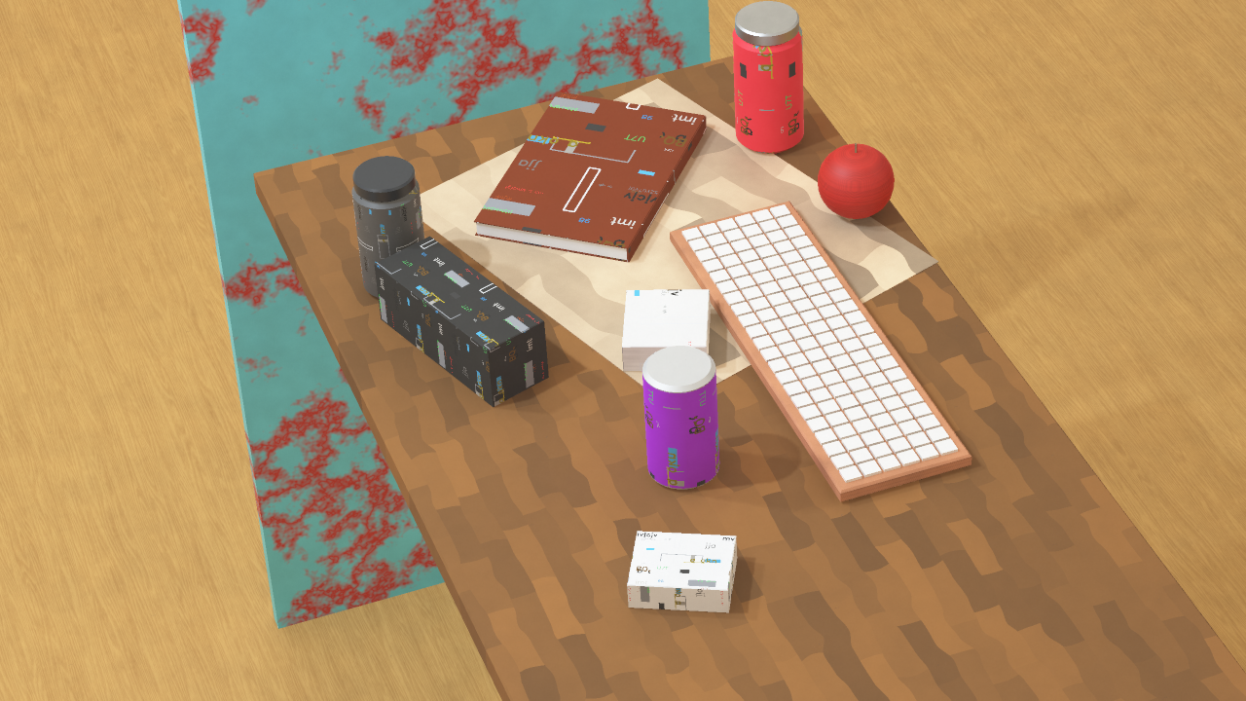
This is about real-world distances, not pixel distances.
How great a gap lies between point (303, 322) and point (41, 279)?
985 mm

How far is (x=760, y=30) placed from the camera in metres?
3.301

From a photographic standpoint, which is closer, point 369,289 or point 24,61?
point 369,289

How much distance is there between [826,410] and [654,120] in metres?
0.510

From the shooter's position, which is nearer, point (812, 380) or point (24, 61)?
point (812, 380)

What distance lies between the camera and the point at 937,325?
3151 mm

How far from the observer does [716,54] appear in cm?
508.2

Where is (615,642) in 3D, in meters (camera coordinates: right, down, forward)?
(-0.006, 0.252, 2.827)

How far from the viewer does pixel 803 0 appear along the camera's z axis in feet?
17.030

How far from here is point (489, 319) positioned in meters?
3.079

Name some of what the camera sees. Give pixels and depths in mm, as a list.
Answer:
- keyboard (820, 351): 3099 mm
- box (664, 323): 3124 mm

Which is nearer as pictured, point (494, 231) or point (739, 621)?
point (739, 621)

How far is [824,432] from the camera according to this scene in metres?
3.006

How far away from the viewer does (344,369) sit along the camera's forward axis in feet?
10.407

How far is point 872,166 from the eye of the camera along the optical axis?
325.0 centimetres

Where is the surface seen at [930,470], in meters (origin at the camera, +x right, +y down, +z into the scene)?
(0.279, 0.109, 2.969)

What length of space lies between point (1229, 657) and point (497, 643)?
0.627 meters

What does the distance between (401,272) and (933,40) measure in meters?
2.099
